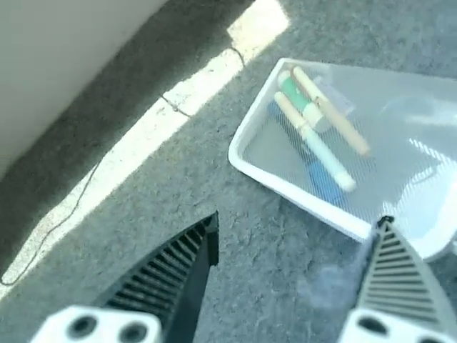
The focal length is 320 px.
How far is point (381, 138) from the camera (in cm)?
28.9
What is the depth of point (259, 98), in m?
0.35
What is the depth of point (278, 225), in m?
0.32
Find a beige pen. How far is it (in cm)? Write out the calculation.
Location: (338, 121)
Endpoints: (293, 69), (367, 154)
Span in the image = √((367 − 293)² + (154 − 69)²) = 113 px
Actual span ≈ 11.3 cm
Depth = focal length × actual span / span in the image = 320 × 11.3 / 113 = 32.0 cm
